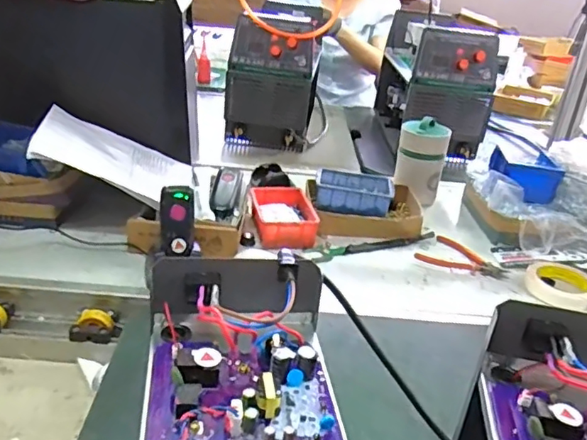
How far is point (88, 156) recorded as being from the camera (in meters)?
0.858

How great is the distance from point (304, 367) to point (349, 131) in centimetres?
119.1

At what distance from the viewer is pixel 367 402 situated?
62.3 cm

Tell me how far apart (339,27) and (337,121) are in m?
0.341

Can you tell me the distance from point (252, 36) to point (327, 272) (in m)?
0.664

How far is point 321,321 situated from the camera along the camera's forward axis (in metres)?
0.727

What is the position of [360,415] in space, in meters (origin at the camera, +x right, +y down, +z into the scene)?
(0.073, 0.213, 0.601)

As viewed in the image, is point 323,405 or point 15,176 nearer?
point 323,405

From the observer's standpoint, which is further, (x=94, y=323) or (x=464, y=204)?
(x=464, y=204)

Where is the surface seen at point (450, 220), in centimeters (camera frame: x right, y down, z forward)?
(33.7, 0.1, 118.6)

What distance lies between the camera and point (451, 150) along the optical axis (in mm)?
1343

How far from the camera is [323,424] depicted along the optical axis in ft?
1.292

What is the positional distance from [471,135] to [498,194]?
388mm

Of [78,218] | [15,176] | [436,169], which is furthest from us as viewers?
[436,169]

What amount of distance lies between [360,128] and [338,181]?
1.915 ft

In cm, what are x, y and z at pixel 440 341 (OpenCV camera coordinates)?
(19.7, 16.3, 73.9)

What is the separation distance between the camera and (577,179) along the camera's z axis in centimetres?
100.3

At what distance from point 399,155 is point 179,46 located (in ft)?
1.560

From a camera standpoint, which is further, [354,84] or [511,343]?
[354,84]

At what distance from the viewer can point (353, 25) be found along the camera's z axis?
6.187ft

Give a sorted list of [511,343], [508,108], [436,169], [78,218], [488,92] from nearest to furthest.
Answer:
[511,343]
[78,218]
[436,169]
[488,92]
[508,108]

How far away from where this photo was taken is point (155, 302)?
480 mm

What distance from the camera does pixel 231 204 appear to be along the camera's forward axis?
957mm
